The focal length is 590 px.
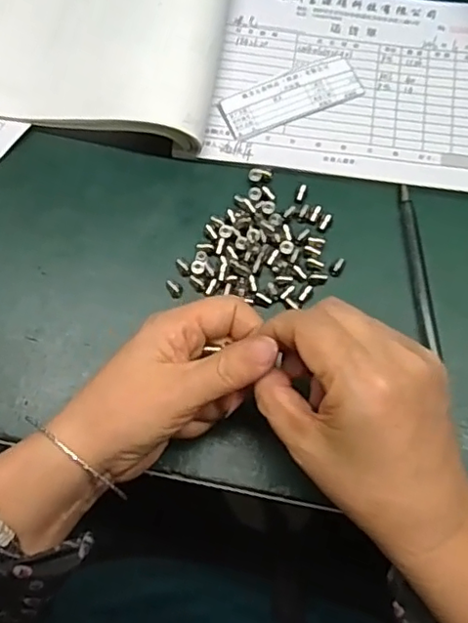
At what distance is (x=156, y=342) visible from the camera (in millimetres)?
273

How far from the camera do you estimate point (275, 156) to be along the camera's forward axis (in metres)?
0.378

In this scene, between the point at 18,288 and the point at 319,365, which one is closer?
the point at 319,365

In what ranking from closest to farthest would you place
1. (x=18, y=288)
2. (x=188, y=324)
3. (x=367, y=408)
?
(x=367, y=408), (x=188, y=324), (x=18, y=288)

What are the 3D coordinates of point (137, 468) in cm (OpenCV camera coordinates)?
(-4.7, 7.6, 28.5)

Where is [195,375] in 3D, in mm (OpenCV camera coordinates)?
(-17, 28, 259)

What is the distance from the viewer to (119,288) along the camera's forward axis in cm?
35.6

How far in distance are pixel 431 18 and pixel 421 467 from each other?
12.73 inches

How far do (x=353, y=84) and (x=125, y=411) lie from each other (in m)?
0.269

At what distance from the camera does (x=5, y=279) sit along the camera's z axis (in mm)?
354

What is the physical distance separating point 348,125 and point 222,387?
213 millimetres

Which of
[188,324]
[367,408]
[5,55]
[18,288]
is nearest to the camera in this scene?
[367,408]

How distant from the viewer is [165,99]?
359mm

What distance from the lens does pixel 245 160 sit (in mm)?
376

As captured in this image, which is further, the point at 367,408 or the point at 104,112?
the point at 104,112

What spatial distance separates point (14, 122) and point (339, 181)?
21.3cm

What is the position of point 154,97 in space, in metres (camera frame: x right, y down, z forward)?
(-0.048, -0.131, 0.361)

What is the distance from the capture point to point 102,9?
0.384 metres

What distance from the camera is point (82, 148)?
1.234 feet

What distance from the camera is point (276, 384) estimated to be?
26.5cm

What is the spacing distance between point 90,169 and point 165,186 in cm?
4.9

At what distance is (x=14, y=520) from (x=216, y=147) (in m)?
0.247

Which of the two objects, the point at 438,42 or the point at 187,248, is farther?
the point at 438,42
